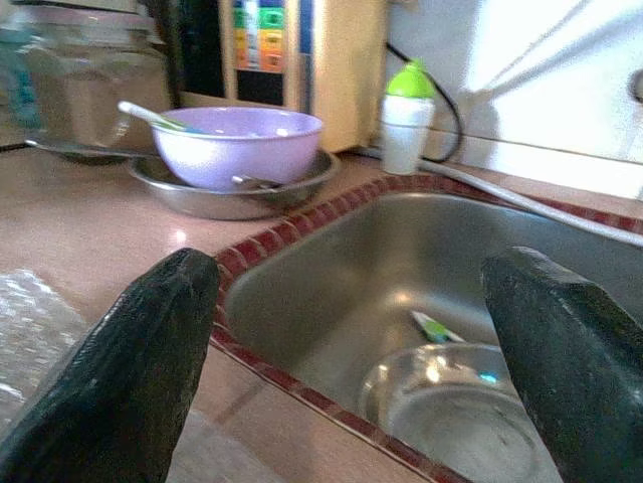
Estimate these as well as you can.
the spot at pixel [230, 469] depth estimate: 13.7 cm
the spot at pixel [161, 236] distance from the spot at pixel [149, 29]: 27.0 cm
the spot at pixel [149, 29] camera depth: 42.4 cm
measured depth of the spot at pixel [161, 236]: 28.2 cm
